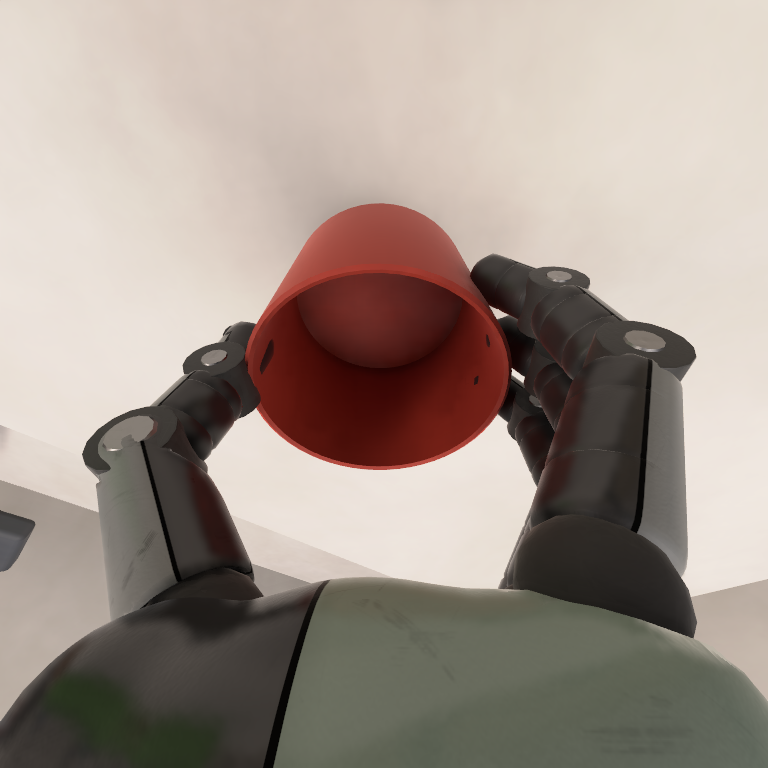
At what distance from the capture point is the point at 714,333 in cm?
25.9

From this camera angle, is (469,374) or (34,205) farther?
(34,205)

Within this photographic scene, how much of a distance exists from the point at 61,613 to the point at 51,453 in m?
0.698

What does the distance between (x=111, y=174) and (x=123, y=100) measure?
0.130 ft

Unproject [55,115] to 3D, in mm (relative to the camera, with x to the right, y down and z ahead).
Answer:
(-170, -139, 180)

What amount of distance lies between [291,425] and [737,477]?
19.15 inches

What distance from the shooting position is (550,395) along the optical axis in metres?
0.101

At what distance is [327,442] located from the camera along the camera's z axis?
14.9 cm

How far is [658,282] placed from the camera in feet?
0.767

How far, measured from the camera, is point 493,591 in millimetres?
40

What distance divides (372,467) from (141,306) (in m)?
0.219

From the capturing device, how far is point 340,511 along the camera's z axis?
1.412ft

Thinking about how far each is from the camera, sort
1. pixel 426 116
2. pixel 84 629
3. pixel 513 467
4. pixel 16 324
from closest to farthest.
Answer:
1. pixel 426 116
2. pixel 16 324
3. pixel 513 467
4. pixel 84 629

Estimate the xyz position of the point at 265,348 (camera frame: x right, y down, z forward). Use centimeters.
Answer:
(-4.3, -1.3, 12.6)

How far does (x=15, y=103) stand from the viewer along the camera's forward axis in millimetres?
177

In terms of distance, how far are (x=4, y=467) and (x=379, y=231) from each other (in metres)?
1.416

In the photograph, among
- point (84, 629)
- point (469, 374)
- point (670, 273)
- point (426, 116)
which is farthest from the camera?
point (84, 629)

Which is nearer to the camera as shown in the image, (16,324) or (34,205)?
(34,205)

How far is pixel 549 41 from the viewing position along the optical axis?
0.160m

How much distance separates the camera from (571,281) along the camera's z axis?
0.094m

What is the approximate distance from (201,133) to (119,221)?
79mm

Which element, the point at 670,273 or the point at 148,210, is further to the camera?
the point at 670,273

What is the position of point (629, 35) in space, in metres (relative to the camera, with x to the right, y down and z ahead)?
(0.112, -0.159, 0.158)
